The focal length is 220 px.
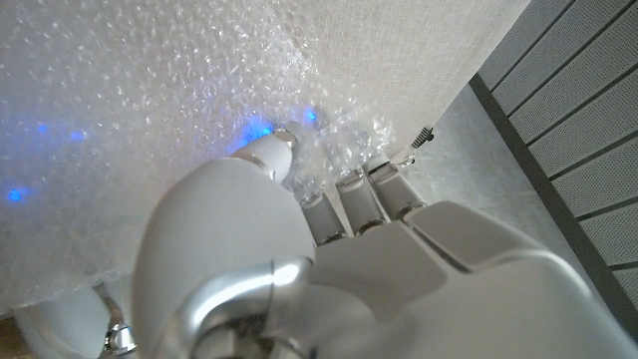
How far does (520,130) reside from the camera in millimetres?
1210

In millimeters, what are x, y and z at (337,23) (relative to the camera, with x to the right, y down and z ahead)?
(55, -353, 526)

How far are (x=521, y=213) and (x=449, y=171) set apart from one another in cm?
39.3

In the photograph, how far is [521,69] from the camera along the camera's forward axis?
1176 millimetres

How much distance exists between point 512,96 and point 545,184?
0.471 metres

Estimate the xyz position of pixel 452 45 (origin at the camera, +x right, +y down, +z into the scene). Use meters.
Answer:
(0.374, -0.349, 0.601)

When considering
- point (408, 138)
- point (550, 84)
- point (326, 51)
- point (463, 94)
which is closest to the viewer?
point (326, 51)

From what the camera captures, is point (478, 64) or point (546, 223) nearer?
point (478, 64)

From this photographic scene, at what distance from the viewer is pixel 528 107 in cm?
116.7

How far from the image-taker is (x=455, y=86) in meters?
0.720

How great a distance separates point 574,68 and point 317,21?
1.259 m

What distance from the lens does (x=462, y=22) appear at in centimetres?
55.3

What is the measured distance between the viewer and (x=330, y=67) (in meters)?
0.625

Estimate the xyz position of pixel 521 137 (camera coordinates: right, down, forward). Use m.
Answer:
(1.135, -0.242, 1.211)

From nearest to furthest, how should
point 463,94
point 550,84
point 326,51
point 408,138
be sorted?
point 326,51, point 408,138, point 550,84, point 463,94

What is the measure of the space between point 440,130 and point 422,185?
0.387 meters

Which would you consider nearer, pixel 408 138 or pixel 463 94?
pixel 408 138

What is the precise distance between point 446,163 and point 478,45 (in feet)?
2.195

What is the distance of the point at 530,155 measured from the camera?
1179 mm

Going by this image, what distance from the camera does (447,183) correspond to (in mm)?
1123

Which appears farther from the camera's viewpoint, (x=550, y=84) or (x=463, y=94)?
(x=463, y=94)

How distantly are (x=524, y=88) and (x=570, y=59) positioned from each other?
18.4 cm

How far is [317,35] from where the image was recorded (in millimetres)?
545
